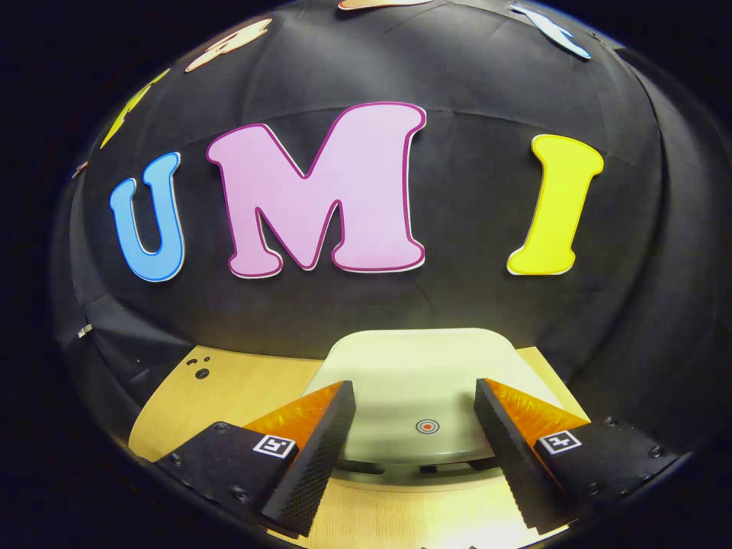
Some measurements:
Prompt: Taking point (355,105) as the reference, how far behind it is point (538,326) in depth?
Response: 19.0 cm

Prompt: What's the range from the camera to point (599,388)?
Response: 39.7 cm

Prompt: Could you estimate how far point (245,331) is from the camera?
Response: 54.5 cm

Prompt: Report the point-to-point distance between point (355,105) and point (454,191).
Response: 20.1 cm

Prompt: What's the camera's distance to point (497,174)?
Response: 29.0 cm

